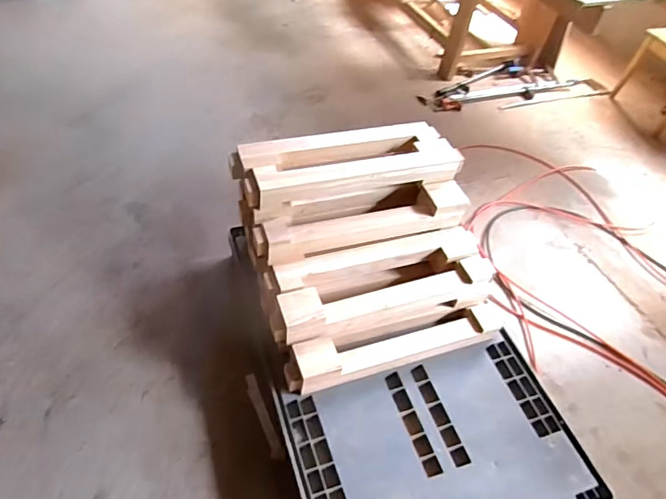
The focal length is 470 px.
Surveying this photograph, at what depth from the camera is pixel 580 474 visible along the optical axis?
1.264 metres

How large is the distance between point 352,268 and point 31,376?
104.1 cm

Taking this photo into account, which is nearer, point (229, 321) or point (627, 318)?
point (229, 321)

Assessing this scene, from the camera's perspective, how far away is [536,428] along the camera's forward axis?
1.343 meters

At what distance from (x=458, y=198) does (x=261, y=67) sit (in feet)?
5.560

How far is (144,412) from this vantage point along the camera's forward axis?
4.544 feet

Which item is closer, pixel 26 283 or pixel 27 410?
pixel 27 410

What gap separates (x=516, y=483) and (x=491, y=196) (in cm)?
119.4

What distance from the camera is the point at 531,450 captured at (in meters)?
1.298

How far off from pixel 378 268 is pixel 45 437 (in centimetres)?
107.7

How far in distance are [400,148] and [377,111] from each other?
1037mm

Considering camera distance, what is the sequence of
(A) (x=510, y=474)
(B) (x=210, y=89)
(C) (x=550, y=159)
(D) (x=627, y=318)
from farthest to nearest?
(B) (x=210, y=89)
(C) (x=550, y=159)
(D) (x=627, y=318)
(A) (x=510, y=474)

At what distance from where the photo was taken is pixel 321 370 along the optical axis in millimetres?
1274

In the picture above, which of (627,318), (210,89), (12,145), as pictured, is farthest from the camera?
(210,89)

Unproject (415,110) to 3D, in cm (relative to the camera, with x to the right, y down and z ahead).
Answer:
(42.9, -73.0, 247.0)

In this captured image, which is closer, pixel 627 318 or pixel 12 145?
pixel 627 318

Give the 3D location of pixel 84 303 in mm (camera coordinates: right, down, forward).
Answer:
(-864, 187, 1607)

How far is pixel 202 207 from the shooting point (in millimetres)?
1917

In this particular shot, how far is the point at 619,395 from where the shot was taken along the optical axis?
1529mm

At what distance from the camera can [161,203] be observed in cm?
191.1

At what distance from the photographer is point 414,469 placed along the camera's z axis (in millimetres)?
1254

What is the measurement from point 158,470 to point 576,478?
3.641 ft

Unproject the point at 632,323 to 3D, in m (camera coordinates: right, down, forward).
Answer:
(1.079, 0.266, 1.755)
